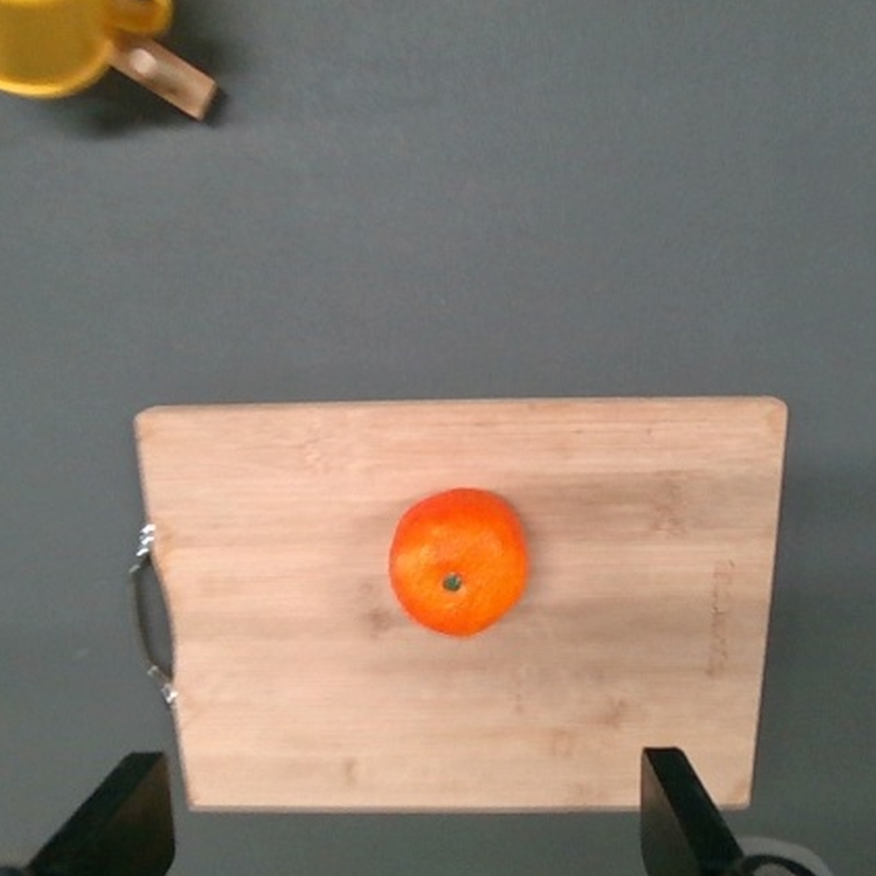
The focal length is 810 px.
**Question:** To approach the yellow cup, should a gripper at the image's centre head left or right in the picture?
**Answer:** left

**Question:** If a cloth were dragged sideways across the view toward the right, which would be the final one it met, the yellow cup or the orange located at (x=460, y=550)?
**Answer:** the orange

**Question:** Trimming the image from the bottom edge upward, which of the orange located at (x=460, y=550) or the yellow cup stays visible longer?
**Answer:** the yellow cup

